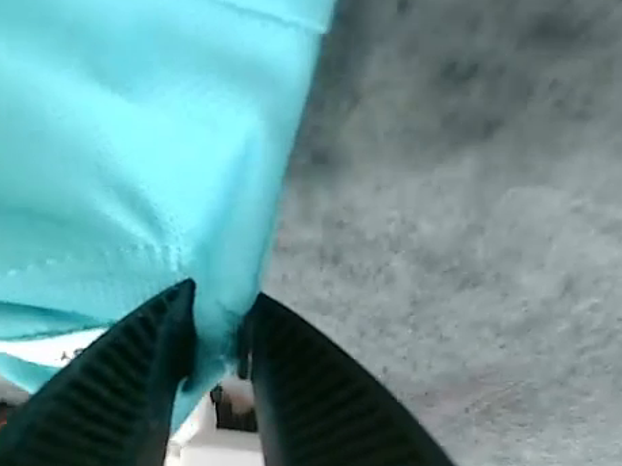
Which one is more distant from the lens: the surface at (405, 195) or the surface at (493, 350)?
It's the surface at (493, 350).
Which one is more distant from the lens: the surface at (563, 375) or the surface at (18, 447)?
It's the surface at (563, 375).
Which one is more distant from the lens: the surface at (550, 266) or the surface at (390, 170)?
It's the surface at (550, 266).
